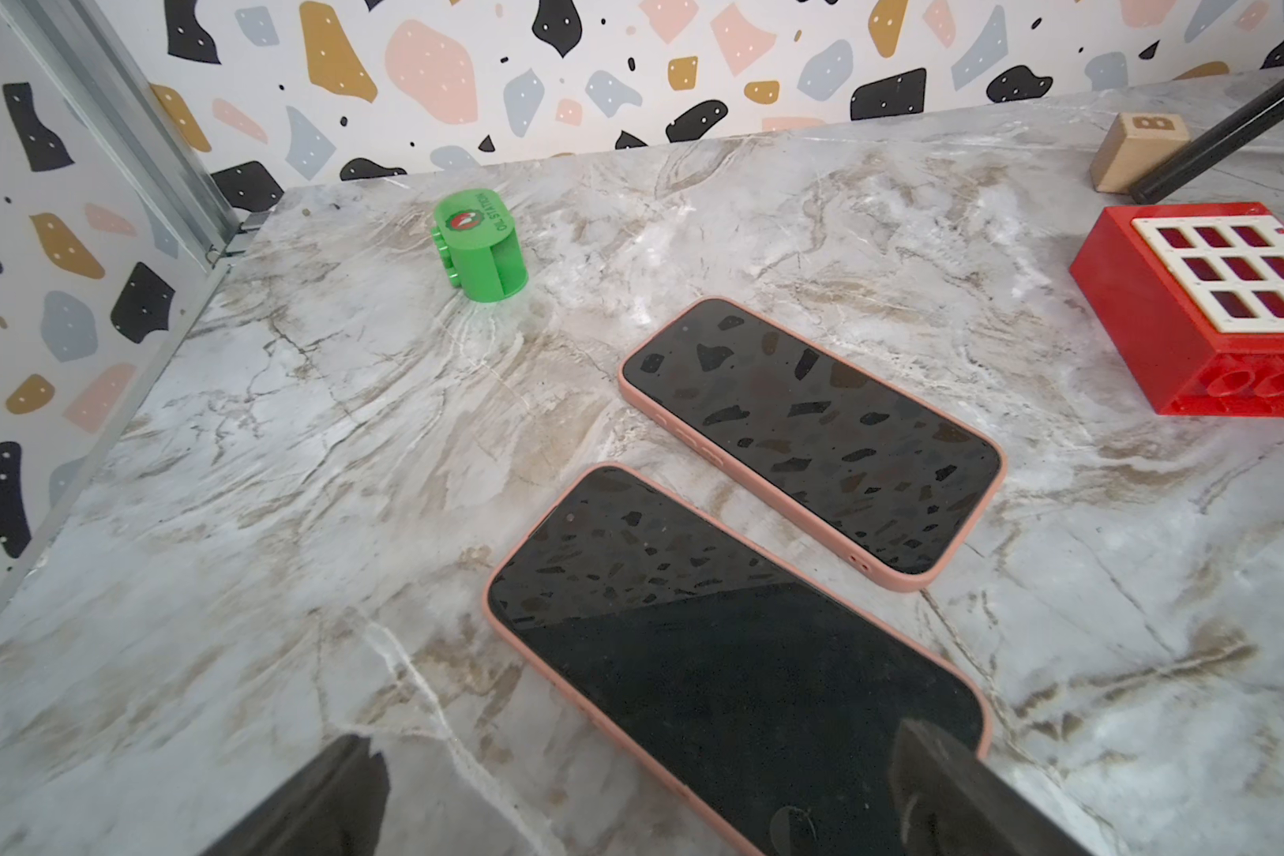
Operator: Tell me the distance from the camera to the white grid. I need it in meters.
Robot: The scene depth at the white grid is 0.204 metres.
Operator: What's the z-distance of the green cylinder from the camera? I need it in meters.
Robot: Seen from the camera, the green cylinder lies at a depth of 0.274 metres.
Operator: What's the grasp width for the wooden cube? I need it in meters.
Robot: The real width of the wooden cube is roughly 0.031 metres.
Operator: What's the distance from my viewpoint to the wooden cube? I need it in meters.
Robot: The camera sees the wooden cube at a depth of 0.296 metres.
